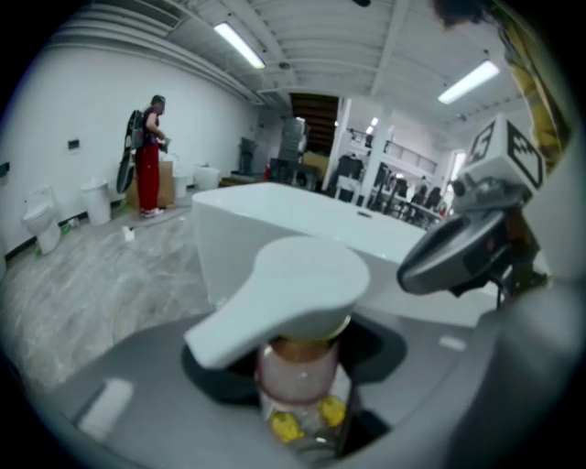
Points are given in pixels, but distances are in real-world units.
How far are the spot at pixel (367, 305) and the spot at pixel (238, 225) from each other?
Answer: 44.2cm
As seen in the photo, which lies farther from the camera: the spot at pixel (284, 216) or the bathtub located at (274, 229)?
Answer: The spot at pixel (284, 216)
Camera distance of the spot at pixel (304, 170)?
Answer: 257.4cm
